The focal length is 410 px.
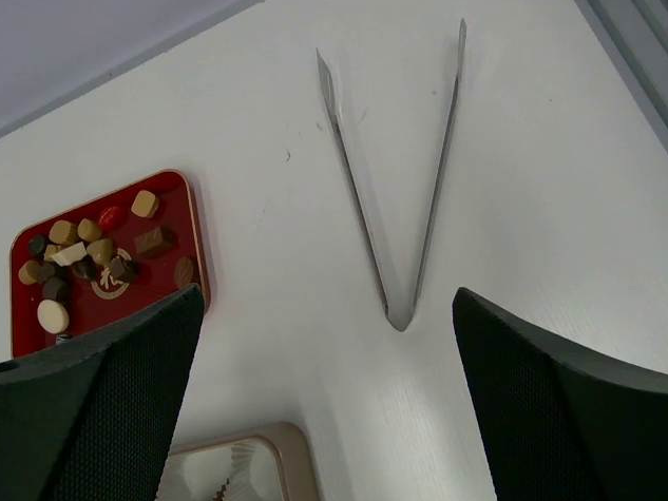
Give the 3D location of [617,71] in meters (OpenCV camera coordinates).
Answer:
(0.237, -0.150, 0.340)

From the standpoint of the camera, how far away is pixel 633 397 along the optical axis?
0.062 meters

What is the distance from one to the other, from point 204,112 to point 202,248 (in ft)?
0.522

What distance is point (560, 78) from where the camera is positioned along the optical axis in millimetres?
352

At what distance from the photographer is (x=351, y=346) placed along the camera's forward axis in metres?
0.350

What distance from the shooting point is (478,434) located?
308mm

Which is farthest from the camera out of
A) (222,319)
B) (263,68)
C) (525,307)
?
(263,68)

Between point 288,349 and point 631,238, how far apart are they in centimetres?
28.8

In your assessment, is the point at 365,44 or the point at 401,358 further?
the point at 365,44

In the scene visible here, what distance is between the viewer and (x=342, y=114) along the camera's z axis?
1.329 ft

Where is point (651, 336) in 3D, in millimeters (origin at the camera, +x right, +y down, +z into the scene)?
(226, 62, 291)

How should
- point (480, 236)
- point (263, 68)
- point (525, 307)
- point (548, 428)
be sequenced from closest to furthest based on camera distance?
point (548, 428), point (525, 307), point (480, 236), point (263, 68)

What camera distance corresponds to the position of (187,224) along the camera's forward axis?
1.394ft

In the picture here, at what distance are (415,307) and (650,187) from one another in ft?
0.663

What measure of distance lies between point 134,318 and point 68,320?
0.395m

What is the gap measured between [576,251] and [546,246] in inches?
0.87

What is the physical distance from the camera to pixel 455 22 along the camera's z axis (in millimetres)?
394

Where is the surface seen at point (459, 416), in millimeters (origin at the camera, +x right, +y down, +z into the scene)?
(96, 127, 315)

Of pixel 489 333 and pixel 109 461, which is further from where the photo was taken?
pixel 489 333

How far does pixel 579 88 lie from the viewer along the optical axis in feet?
1.134

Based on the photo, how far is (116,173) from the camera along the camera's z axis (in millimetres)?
472

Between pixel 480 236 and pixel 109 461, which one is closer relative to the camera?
pixel 109 461

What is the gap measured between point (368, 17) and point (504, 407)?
1.388ft
